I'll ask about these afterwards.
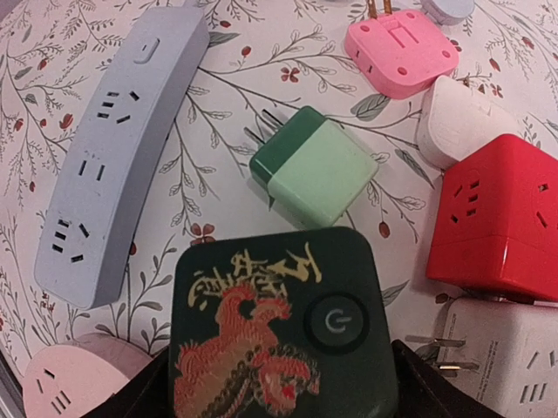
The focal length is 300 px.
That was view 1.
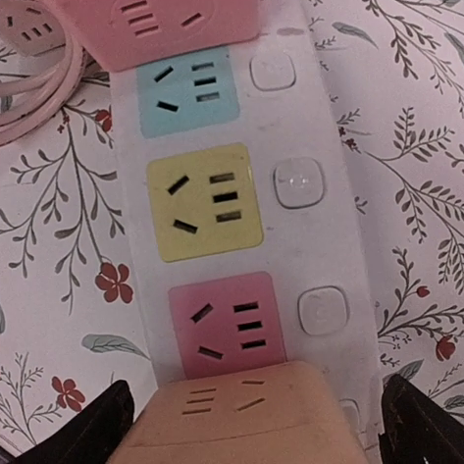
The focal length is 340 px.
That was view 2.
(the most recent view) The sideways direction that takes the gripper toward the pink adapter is left.
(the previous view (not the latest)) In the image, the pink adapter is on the right.
